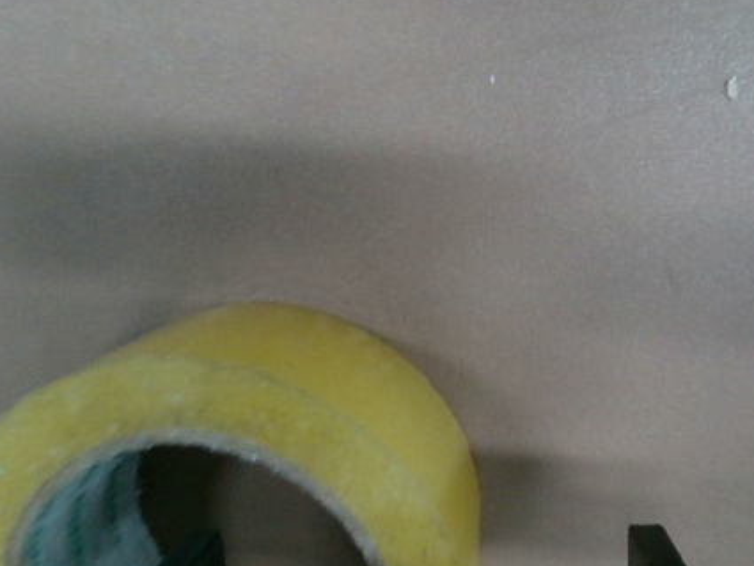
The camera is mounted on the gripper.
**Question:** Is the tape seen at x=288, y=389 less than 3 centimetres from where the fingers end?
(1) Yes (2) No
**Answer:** 2

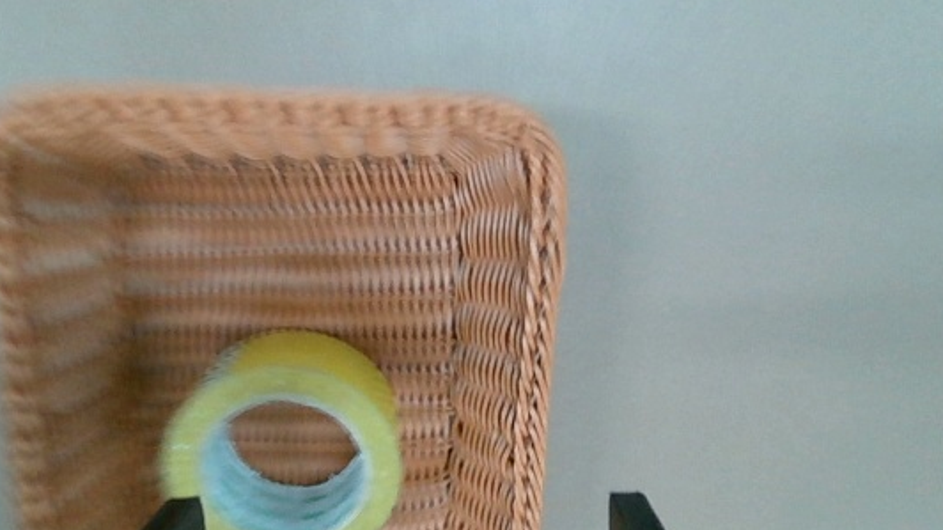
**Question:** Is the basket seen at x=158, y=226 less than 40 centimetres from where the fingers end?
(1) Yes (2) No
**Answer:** 1

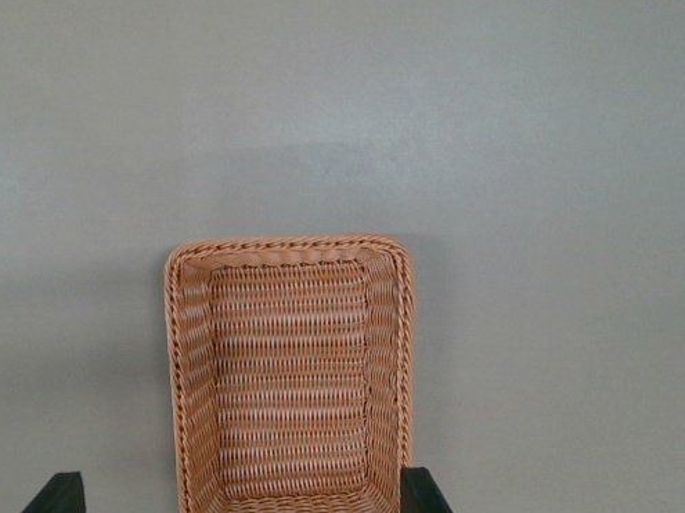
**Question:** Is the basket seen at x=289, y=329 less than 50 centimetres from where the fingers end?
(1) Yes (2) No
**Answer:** 1

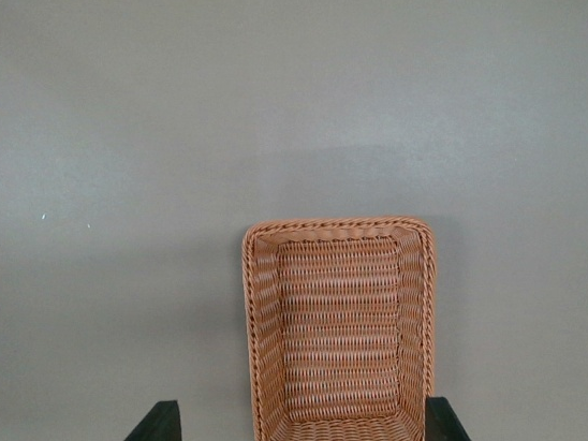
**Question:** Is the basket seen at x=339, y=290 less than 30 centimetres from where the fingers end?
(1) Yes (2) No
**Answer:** 2

